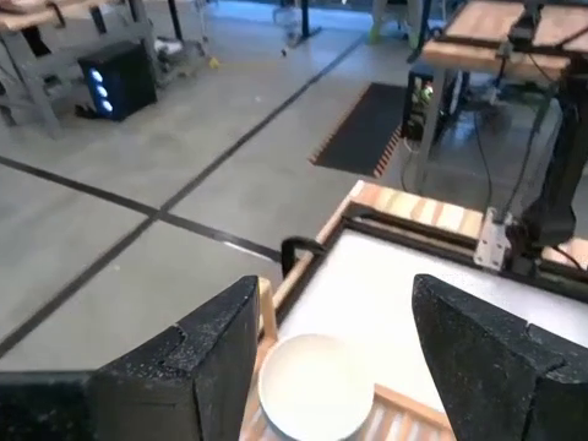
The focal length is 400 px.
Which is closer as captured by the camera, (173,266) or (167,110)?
(173,266)

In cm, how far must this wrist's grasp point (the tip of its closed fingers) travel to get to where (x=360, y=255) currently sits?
75.1

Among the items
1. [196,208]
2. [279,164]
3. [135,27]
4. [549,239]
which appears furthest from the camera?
[135,27]

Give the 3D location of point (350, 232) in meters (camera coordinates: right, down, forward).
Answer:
(0.131, 0.027, 0.908)

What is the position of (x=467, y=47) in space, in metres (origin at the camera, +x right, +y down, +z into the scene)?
(0.868, -0.868, 1.967)

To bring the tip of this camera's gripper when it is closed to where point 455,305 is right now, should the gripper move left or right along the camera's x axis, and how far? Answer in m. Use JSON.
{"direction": "right", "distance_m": 0.022}

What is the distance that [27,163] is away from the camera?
2982 mm

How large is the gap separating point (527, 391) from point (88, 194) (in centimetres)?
294.5

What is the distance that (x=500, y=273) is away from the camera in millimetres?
783

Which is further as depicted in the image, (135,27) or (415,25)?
(415,25)

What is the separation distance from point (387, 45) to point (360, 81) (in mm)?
1235

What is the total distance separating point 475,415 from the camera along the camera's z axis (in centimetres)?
7.4

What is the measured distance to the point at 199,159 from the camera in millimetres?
2954

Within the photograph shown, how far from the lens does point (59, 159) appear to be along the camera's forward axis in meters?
3.019

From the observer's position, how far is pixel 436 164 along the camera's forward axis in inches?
103.02

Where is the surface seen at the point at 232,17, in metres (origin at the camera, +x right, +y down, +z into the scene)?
(-0.924, -3.034, 5.949)

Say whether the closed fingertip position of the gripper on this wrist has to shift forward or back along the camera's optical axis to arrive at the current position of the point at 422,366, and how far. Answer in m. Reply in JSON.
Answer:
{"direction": "forward", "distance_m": 0.534}

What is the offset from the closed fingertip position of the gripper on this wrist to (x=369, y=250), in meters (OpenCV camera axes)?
(0.152, 0.045, 0.750)

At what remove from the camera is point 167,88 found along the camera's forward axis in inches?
159.19

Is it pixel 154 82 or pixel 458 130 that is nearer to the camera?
pixel 458 130

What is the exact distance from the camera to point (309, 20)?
559.9cm

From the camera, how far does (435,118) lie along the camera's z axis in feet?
7.228

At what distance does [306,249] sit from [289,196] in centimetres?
173.9

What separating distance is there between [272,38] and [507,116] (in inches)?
130.05

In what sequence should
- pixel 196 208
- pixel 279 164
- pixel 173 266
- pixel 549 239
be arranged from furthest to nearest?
pixel 279 164, pixel 196 208, pixel 173 266, pixel 549 239

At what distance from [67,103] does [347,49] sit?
3.138 metres

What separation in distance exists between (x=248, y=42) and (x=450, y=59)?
3.857 metres
